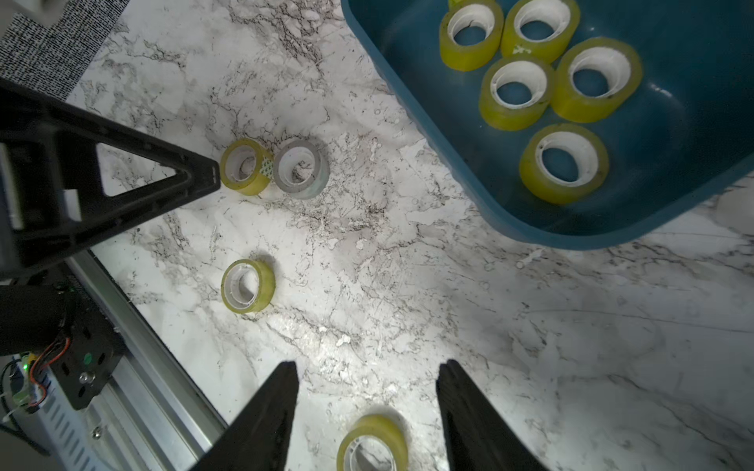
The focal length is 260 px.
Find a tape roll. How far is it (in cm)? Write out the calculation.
Location: (603, 54)
Edges: (566, 52), (620, 105)
Apparent size = sqrt((620 - 566)^2 + (105 - 52)^2) = 76 px
Physical size: about 4.9 cm
Distance = focal length * physical size / apparent size = 260 * 4.9 / 76 = 16.8 cm
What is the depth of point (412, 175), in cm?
22.1
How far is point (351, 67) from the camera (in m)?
0.259
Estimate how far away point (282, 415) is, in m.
0.082
